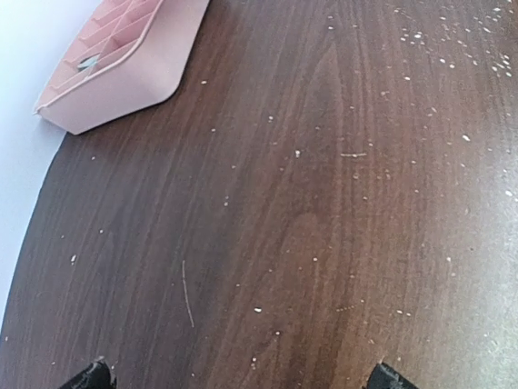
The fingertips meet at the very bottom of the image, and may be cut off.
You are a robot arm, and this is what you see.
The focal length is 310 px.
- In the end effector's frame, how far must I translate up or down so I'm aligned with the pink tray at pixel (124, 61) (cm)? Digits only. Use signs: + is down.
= -13.1
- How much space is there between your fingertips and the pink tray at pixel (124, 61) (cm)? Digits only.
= 30.8
